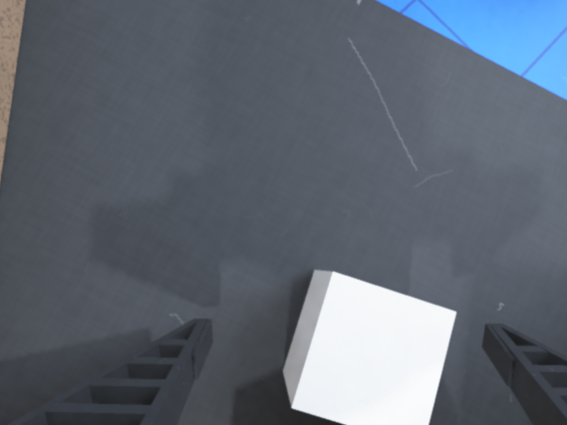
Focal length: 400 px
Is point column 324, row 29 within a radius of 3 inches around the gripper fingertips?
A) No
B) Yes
A) No

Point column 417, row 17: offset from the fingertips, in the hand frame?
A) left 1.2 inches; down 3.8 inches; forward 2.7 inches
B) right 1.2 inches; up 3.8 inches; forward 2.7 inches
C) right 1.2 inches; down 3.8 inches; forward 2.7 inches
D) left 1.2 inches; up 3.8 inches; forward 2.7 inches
B) right 1.2 inches; up 3.8 inches; forward 2.7 inches

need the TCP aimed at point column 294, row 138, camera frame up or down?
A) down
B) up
B) up

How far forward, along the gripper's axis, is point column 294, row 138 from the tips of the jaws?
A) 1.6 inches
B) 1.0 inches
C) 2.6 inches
A) 1.6 inches

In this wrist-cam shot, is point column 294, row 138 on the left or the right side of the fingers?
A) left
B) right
A) left

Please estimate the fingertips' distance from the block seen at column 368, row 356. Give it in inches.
0.7 inches.

